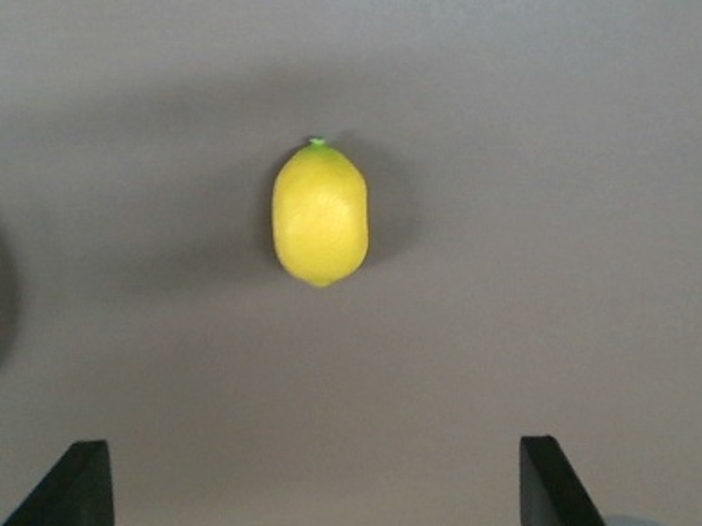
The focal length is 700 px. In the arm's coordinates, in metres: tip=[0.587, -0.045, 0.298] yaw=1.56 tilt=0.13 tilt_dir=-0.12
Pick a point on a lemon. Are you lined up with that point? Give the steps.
Lemon: at (320, 191)
Going straight down, the gripper lands at: (346, 191)
Error right in the picture ≈ -0.015 m
Error up in the picture ≈ 0.001 m
Picture right, in the arm's axes = (cos(yaw), sin(yaw)) = (cos(1.56), sin(1.56)) = (0.011, 1.000)
Picture up, in the arm's axes = (-sin(yaw), cos(yaw)) = (-1.000, 0.011)
Move = error right × picture right + error up × picture up = -0.015 × (0.011, 1.000) + 0.001 × (-1.000, 0.011) = (-0.001, -0.015) m
Target = tip + move = (0.587, -0.045) + (-0.001, -0.015) = (0.586, -0.060) m
Length of the move = √((-0.001)² + (-0.015)²) = 0.015 m
Lined up (within 0.02 m)? 0.015 < 0.02, so yes
